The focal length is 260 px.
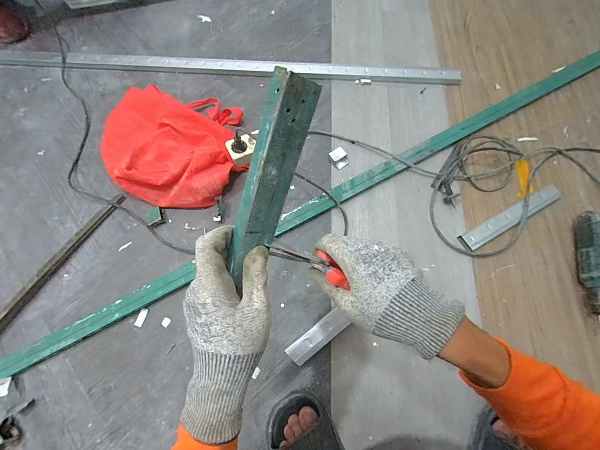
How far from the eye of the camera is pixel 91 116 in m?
0.716

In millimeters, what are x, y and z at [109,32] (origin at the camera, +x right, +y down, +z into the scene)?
(-602, -610, 835)

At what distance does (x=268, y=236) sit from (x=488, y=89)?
0.820 meters

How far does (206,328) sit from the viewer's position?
0.742ft

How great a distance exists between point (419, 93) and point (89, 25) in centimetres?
104.1

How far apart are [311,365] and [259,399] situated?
115 millimetres

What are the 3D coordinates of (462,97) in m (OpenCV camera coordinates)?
(0.445, -0.350, 0.724)

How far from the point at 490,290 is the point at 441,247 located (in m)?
0.128

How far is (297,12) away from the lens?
2.761 ft

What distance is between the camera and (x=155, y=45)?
81.3 centimetres

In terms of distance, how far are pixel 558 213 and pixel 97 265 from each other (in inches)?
41.80

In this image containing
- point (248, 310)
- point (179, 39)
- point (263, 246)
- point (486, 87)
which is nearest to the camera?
point (248, 310)

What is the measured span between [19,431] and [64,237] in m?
0.379

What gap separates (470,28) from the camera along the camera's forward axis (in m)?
0.805

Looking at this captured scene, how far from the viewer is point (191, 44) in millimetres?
806

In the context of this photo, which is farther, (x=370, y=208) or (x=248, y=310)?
(x=370, y=208)

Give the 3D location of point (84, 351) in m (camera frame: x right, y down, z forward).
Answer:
(-0.434, 0.255, 0.533)

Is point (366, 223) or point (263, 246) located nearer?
point (263, 246)

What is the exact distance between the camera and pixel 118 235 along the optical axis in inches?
24.19

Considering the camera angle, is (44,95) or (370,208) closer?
(370,208)

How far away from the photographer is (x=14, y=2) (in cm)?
81.1

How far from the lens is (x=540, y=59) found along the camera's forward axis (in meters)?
0.769

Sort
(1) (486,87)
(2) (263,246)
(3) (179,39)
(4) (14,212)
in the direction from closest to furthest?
(2) (263,246)
(4) (14,212)
(1) (486,87)
(3) (179,39)
